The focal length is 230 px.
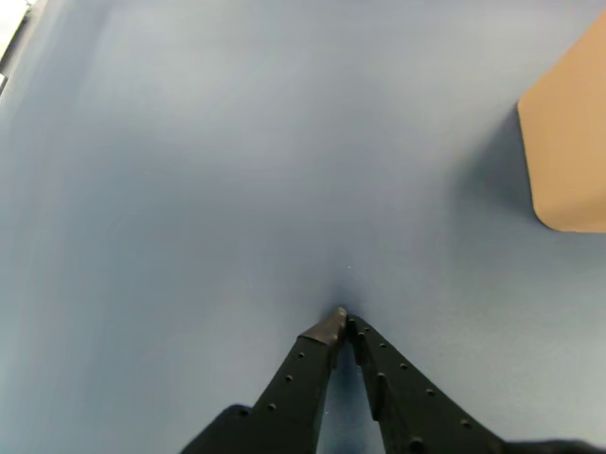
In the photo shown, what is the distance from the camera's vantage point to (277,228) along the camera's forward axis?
13.3 cm

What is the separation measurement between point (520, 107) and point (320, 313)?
0.157 metres

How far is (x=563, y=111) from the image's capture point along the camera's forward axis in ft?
0.321

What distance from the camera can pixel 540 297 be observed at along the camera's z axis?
10.9 centimetres

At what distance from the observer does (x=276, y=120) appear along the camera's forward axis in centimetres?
14.8

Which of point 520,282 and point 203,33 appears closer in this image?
point 520,282

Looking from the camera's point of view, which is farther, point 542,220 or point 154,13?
point 154,13

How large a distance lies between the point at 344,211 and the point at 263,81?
0.338 ft

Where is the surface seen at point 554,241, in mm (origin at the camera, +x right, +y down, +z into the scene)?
(127, 7, 113)

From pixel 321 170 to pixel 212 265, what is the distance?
0.084m

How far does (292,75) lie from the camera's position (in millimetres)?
153

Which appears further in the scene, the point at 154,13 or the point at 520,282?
the point at 154,13

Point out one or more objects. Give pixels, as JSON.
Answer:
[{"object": "box", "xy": [573, 142]}]

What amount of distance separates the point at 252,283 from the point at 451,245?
4.19 inches

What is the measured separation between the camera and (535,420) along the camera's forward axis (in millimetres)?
100

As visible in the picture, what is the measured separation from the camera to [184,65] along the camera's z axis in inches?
6.54

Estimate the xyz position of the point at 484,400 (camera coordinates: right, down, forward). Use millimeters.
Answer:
(85, 79, 105)

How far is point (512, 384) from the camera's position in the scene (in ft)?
0.342
